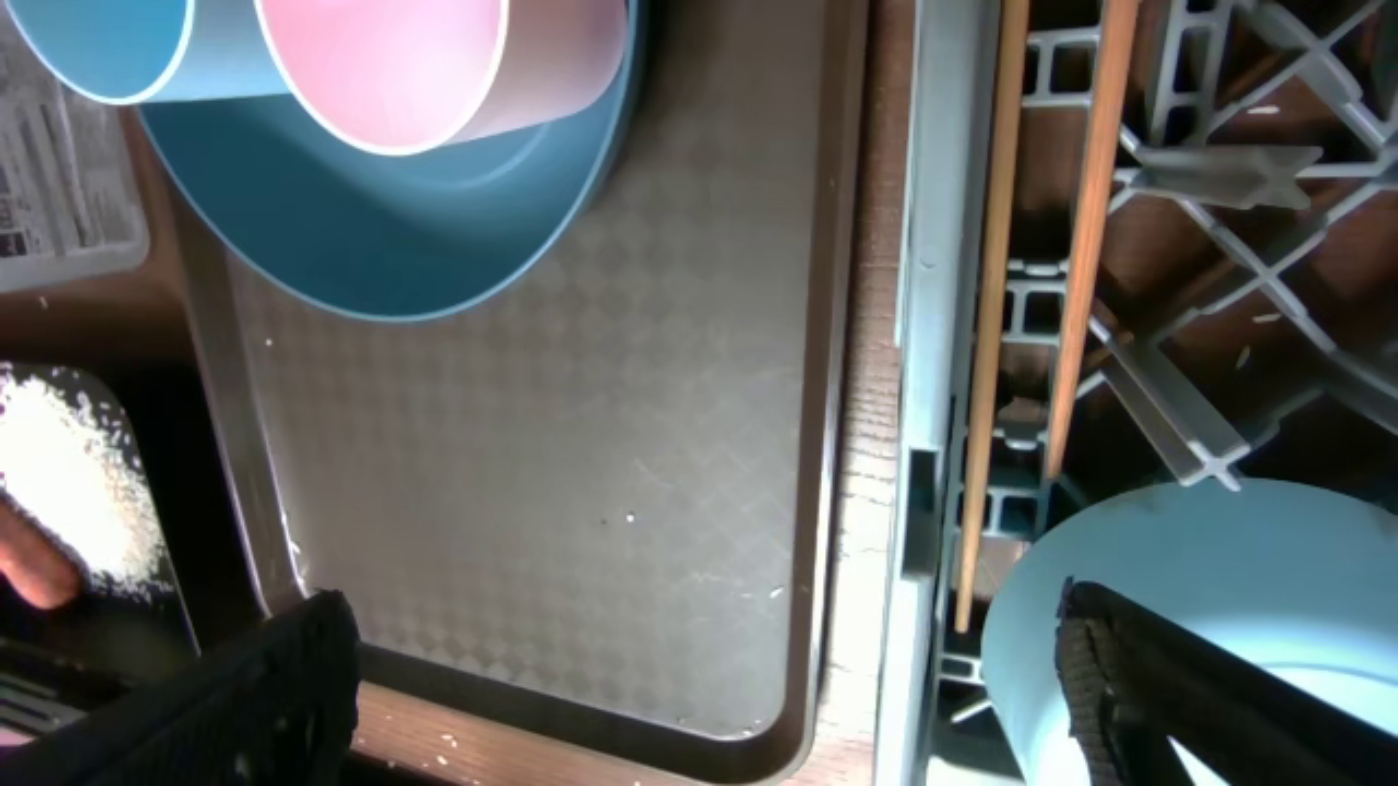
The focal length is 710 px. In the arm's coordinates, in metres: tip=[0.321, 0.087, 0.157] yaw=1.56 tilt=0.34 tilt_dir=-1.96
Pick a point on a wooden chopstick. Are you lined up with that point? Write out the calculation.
Wooden chopstick: pixel (964, 608)
Going straight down, the gripper lands at: (844, 356)
Error right in the image ≈ 0.048 m
Error up in the image ≈ -0.086 m
Image right, in the arm's axes = (cos(yaw), sin(yaw)) = (cos(1.56), sin(1.56)) = (0.011, 1.000)
Image up, in the arm's axes = (-sin(yaw), cos(yaw)) = (-1.000, 0.011)
Move = error right × image right + error up × image up = 0.048 × (0.011, 1.000) + (-0.086) × (-1.000, 0.011) = (0.087, 0.047) m
New position = tip + move = (0.321, 0.087) + (0.087, 0.047) = (0.408, 0.134) m
Distance to move = √(0.087² + 0.047²) = 0.099 m
Lined up (within 0.02 m)? 0.099 ≥ 0.02, so no
